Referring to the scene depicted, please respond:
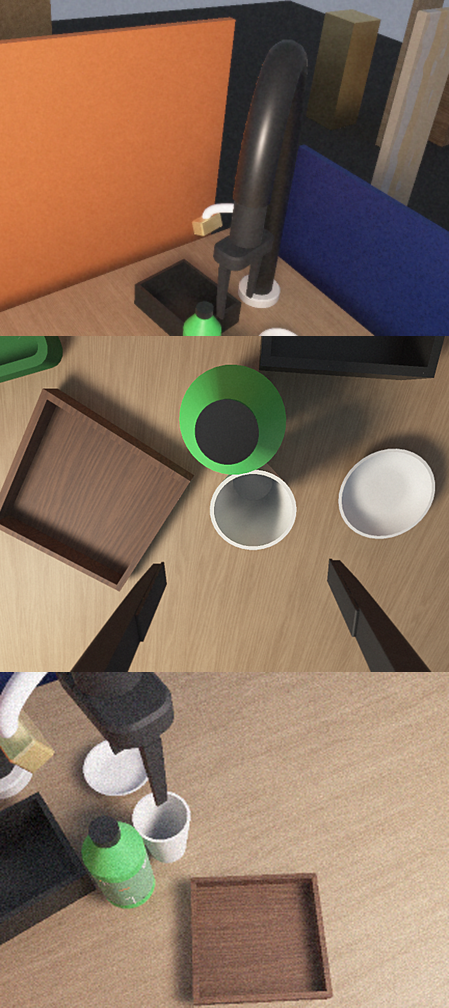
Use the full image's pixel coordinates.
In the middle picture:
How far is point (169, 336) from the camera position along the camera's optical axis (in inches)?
10.57

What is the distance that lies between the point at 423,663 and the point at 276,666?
372 millimetres

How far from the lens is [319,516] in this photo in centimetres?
31.6

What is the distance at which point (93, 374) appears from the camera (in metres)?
0.29

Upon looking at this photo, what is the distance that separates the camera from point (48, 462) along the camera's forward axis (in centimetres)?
31.7

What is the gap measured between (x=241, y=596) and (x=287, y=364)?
260 millimetres

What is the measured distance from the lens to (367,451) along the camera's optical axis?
0.29m

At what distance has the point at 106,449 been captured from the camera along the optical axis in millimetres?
307

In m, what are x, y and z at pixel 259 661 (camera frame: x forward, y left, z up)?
(0.396, -0.048, -0.210)

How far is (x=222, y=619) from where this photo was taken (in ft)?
1.23

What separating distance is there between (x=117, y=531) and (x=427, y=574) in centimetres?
35.5

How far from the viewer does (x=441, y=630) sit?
357 millimetres

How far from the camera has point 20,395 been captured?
0.30 m

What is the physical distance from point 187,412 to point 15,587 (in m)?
0.34

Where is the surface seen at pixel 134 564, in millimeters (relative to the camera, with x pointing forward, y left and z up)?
(331, 96, -65)

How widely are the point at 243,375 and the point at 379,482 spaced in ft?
0.66

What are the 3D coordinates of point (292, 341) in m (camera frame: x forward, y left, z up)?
(0.257, -0.060, 0.143)
